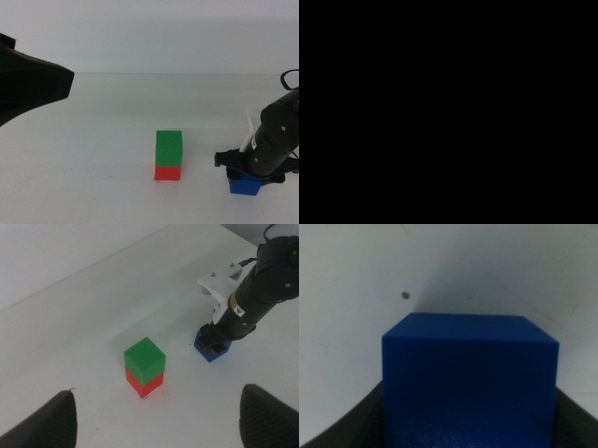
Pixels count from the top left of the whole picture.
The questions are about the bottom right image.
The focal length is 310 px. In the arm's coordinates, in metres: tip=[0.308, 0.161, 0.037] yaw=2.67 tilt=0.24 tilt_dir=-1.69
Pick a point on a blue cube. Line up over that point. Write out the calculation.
Blue cube: at (470, 381)
Going straight down, the gripper lands at: (463, 406)
Error right in the image ≈ 0.002 m
Error up in the image ≈ 0.017 m
Image right, in the arm's axes = (cos(yaw), sin(yaw)) = (cos(2.67), sin(2.67)) = (-0.891, 0.454)
Image up, in the arm's axes = (-sin(yaw), cos(yaw)) = (-0.454, -0.891)
Move = error right · image right + error up · image up = 0.002 · (-0.891, 0.454) + 0.017 · (-0.454, -0.891) = (-0.010, -0.014) m
Target = tip + move = (0.308, 0.161) + (-0.010, -0.014) = (0.298, 0.147) m
Distance to move = √((-0.010)² + (-0.014)²) = 0.017 m
Lined up to begin with (within 0.02 m)? 0.017 < 0.02, so yes
